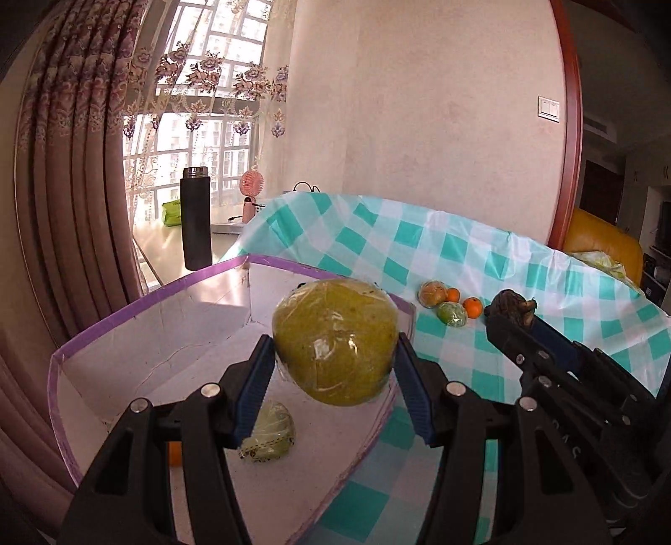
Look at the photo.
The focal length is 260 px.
<question>From the camera's point of view, is the wrapped green fruit located at (269,432) or the pink fan located at (252,195) farther away?</question>
<answer>the pink fan</answer>
<question>Is the black flask located at (195,218) located more distant from the camera compared to the surface at (261,146)?</question>
<answer>no</answer>
<question>What's the z-distance of the open purple box located at (147,310) from the camera, in centimeters?</question>
<answer>23.4 centimeters</answer>
<question>Distance of the orange fruit located at (174,453) from the lens, in centimeters?</question>
<answer>16.4 centimeters</answer>
<question>How far is the surface at (344,379) from me, looking through this camera, in centimeters?</question>
<answer>9.6 centimeters</answer>
<question>Judging from the image, how far is the surface at (205,130) from the pink fan located at (252,195), in centimeters?</question>
<answer>45.1 centimeters</answer>
<question>depth of the surface at (228,154)
(Unit: centimeters)</question>
<answer>117.5 centimeters</answer>
